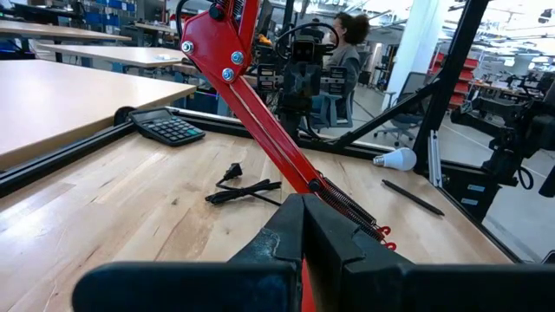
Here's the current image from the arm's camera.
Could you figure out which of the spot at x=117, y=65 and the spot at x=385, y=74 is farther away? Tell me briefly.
It's the spot at x=385, y=74.

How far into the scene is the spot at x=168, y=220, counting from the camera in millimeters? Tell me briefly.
It's about 389 mm away.

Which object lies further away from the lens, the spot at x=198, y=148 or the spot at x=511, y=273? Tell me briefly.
The farther one is the spot at x=198, y=148.

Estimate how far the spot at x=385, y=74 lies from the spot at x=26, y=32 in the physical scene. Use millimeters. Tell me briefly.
About 4671 mm apart.

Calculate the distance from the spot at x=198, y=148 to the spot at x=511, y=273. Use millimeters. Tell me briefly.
~649 mm

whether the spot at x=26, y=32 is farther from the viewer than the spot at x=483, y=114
yes

